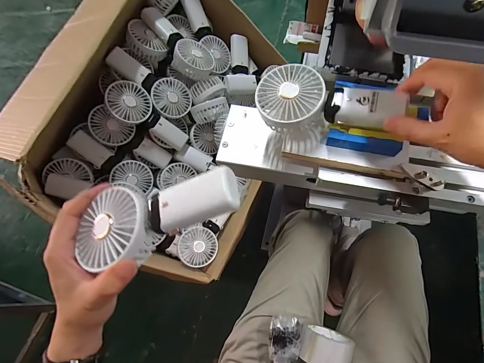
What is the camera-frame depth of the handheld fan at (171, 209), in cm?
27.5
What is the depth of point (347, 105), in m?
0.318
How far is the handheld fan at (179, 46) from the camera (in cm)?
61.6
